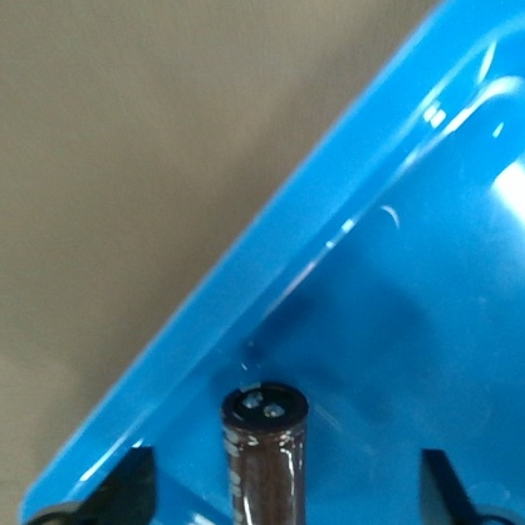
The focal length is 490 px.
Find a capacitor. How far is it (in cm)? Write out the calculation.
Location: (265, 474)
Edge pixels: (229, 476), (305, 476)
Span in the image = 305 - 229 = 76 px
Real span ≈ 2.6 cm
Depth = focal length * real span / span in the image = 490 * 2.6 / 76 = 16.8 cm
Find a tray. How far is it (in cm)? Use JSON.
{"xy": [165, 367], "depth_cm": 14.1}
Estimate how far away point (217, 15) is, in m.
0.14
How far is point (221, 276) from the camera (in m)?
0.13
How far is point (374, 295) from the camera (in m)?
0.16
